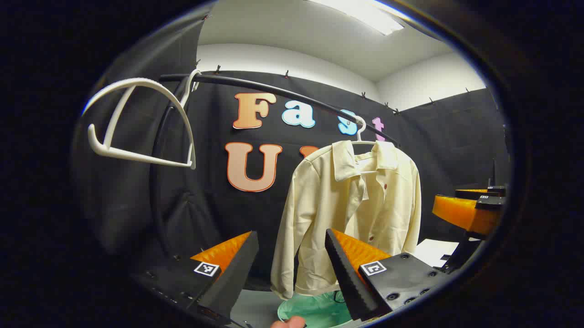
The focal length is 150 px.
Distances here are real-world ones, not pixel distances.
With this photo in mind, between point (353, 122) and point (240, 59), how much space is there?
1.711 m

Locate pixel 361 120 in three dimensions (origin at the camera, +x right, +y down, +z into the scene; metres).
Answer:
(0.213, -0.158, 0.390)

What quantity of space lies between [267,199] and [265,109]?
63.8 centimetres

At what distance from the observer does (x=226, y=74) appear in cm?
85.9

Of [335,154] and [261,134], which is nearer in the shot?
[335,154]

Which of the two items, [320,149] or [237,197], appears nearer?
[320,149]

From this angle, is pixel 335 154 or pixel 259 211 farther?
pixel 259 211

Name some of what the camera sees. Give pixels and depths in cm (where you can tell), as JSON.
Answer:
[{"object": "empty white hanger", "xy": [136, 122]}, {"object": "hamper", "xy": [314, 310]}, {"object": "shirt", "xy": [356, 204], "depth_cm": 32.7}]

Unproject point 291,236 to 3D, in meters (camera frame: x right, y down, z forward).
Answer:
(0.001, 0.243, 0.392)

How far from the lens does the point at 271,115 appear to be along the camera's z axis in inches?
34.31

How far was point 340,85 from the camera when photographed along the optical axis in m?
1.725

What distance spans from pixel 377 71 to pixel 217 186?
3077mm

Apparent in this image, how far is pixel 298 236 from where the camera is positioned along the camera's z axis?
395mm

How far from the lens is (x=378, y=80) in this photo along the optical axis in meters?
2.042

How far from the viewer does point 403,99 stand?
1610 mm

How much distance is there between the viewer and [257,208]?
0.781 m

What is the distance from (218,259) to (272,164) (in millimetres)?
741

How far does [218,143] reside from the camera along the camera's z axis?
2.557ft
